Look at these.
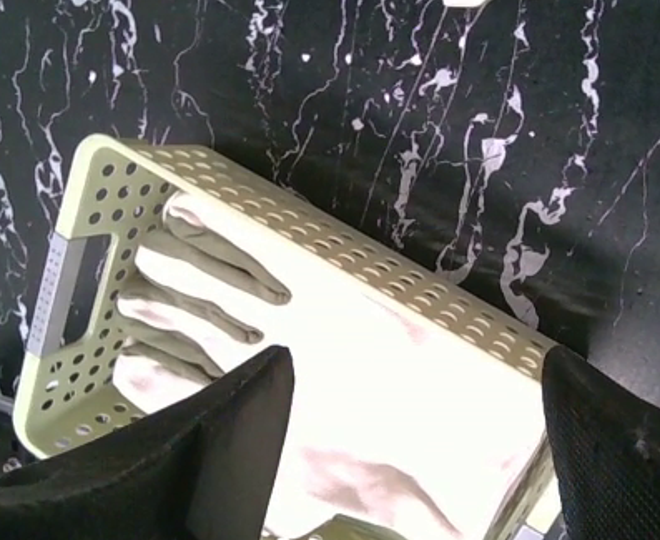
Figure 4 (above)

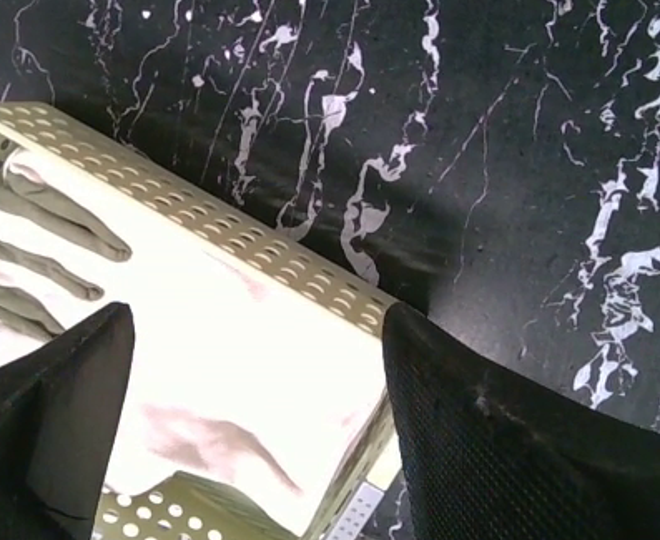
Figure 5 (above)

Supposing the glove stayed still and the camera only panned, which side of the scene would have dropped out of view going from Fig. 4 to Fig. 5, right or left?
left

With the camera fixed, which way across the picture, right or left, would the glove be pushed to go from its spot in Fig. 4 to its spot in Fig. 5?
left

